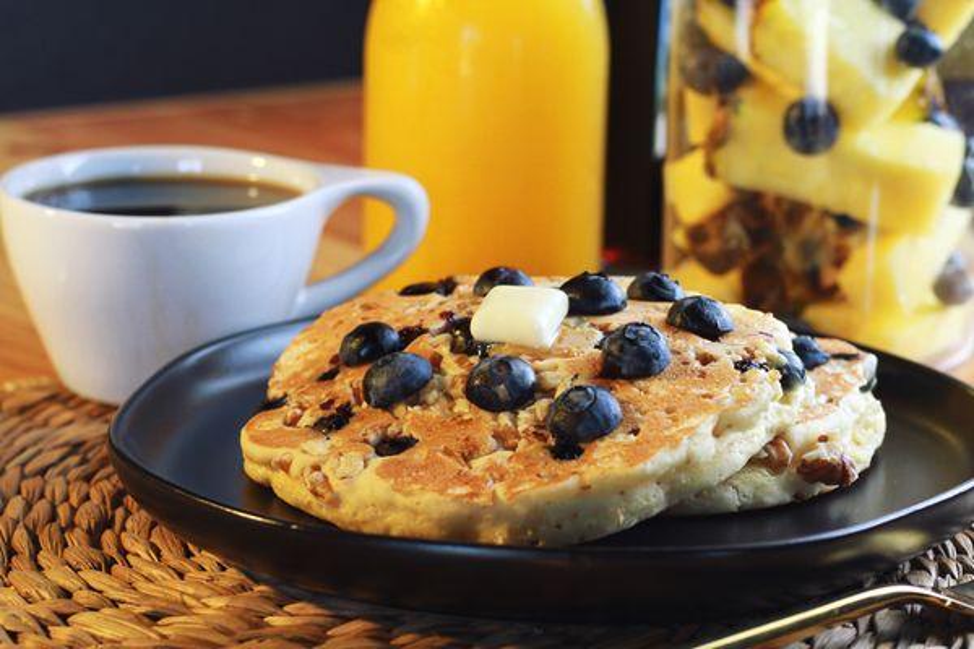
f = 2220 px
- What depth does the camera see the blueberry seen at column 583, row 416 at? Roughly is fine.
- 45 cm.
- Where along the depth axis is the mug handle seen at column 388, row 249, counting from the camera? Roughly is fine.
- 64 cm.
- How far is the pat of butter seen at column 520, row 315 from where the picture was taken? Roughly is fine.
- 49 cm.
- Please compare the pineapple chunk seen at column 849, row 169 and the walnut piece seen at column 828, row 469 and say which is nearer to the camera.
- The walnut piece.
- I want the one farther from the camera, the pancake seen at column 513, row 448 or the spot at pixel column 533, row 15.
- The spot at pixel column 533, row 15.
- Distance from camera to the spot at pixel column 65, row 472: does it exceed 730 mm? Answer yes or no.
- No.
